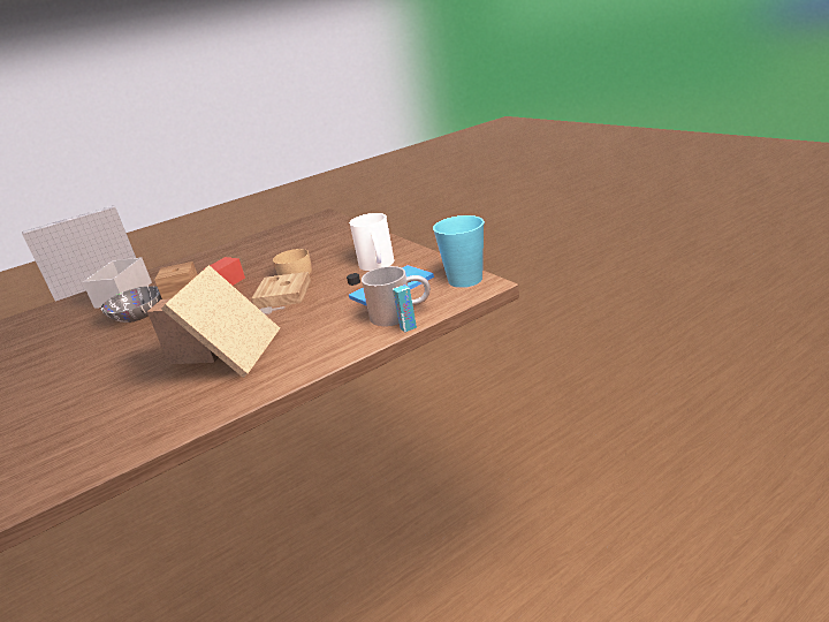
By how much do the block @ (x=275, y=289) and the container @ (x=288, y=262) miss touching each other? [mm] 15
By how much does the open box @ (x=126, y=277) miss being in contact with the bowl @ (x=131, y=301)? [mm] 18
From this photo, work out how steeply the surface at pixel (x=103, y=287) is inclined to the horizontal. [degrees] 90
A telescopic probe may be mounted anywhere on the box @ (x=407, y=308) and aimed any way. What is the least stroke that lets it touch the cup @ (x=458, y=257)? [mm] 132
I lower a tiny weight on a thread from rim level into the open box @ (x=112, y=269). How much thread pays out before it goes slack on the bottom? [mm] 59
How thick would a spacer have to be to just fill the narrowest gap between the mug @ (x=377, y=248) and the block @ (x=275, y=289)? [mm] 105
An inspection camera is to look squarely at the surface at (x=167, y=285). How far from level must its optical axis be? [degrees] 0
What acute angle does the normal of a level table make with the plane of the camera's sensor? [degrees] 27
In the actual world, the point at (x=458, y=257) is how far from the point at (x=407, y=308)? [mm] 157
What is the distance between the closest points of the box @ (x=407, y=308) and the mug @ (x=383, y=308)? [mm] 17
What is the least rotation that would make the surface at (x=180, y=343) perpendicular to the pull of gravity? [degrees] 90
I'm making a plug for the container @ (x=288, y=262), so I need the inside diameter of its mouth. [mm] 74
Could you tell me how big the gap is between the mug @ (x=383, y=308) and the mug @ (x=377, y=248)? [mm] 135
